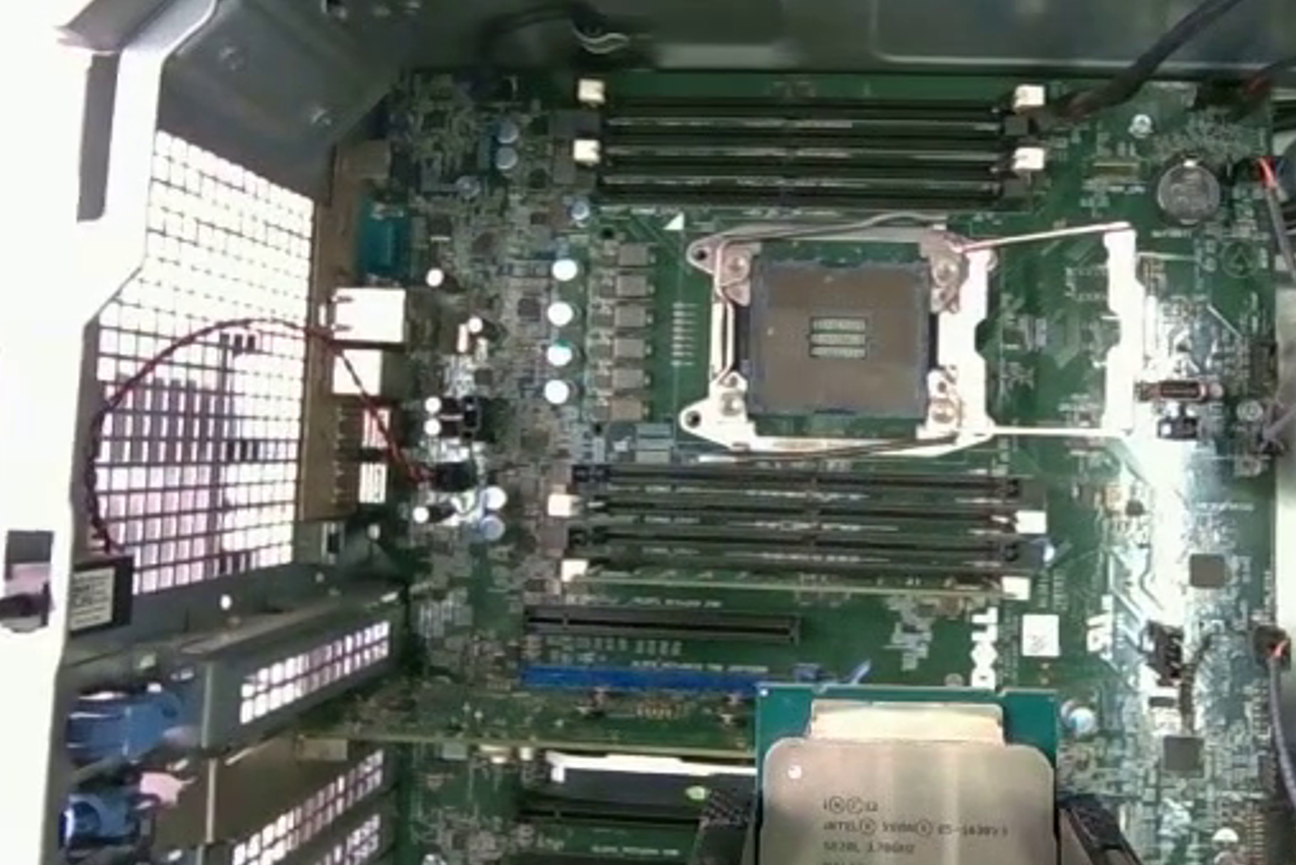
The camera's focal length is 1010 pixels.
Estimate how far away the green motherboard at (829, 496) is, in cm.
32.8
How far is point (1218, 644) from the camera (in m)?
0.318
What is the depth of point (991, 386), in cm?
32.5
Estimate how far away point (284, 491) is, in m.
0.295
